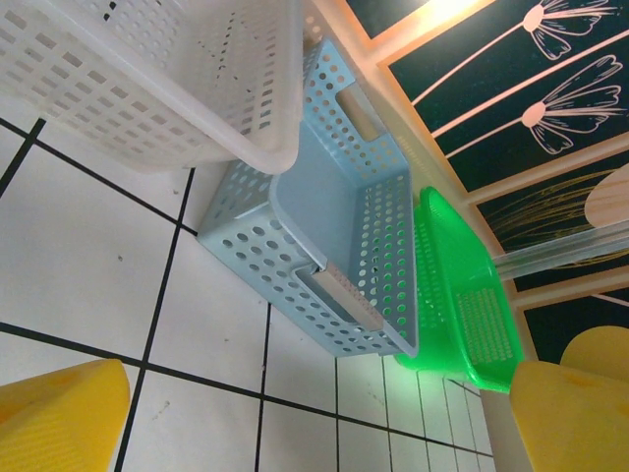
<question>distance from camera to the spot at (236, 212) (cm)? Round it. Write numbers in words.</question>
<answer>Twenty-six centimetres.</answer>
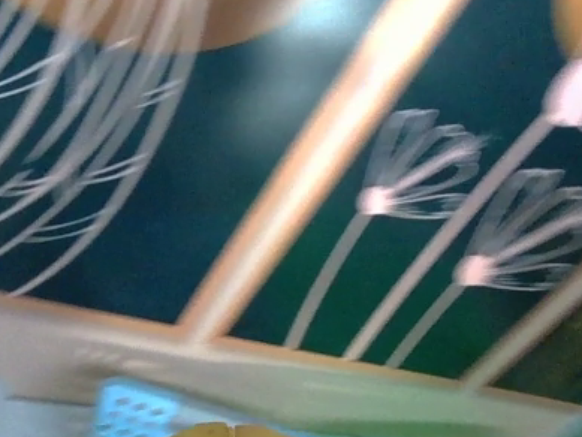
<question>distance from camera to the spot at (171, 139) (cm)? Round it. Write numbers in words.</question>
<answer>Thirty-seven centimetres.</answer>
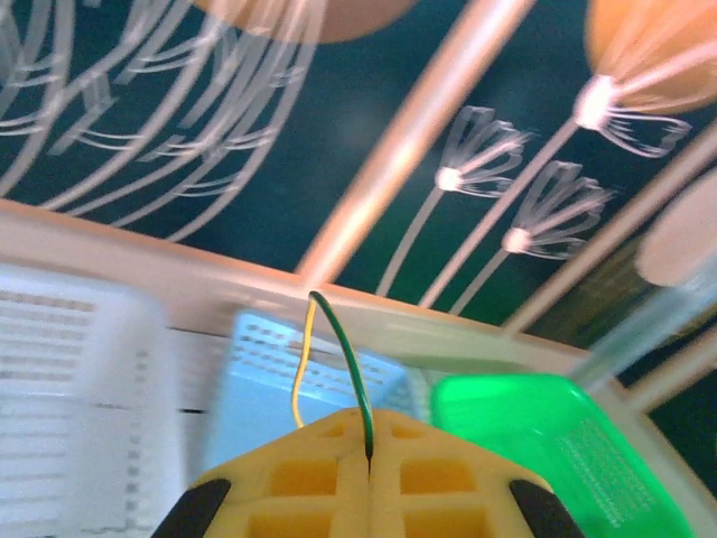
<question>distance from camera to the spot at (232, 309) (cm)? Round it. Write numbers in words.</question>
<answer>Forty-eight centimetres.</answer>
